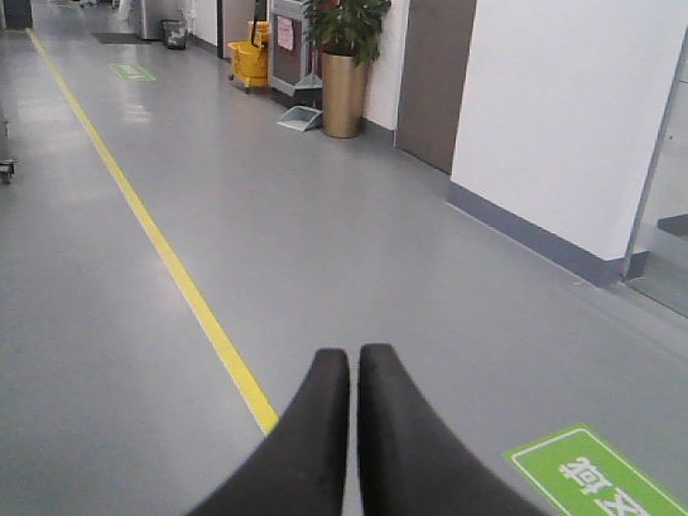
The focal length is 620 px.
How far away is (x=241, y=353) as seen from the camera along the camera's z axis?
182.3cm

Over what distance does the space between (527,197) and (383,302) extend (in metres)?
0.91

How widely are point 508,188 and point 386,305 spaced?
0.95 meters

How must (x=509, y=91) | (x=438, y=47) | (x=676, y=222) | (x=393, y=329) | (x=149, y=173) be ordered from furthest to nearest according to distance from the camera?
(x=438, y=47)
(x=149, y=173)
(x=509, y=91)
(x=676, y=222)
(x=393, y=329)

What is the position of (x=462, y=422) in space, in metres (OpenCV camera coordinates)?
(0.308, 0.425, 1.634)

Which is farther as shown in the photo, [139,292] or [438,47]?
[438,47]

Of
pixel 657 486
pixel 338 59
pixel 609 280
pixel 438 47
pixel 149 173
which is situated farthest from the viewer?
pixel 338 59

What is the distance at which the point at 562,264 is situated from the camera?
2.54m

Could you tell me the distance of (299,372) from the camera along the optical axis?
5.802ft

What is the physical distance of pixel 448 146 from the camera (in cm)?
346.7

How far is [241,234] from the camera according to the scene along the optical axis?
2570 millimetres

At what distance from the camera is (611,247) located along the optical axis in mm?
2353

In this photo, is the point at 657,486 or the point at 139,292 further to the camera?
the point at 139,292

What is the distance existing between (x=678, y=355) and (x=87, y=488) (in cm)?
175.6

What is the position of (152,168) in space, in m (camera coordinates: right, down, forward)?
(-0.986, -0.462, 3.218)

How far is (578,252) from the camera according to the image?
8.070 ft

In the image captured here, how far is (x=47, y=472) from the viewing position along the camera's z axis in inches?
54.70

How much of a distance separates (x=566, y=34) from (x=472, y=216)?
0.93m

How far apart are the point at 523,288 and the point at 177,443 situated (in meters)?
1.40

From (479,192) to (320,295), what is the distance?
1.11 m

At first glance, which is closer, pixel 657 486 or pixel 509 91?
pixel 657 486

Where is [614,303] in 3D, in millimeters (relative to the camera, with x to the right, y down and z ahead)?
(997, 167, 2306)

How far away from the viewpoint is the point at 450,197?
3083 mm
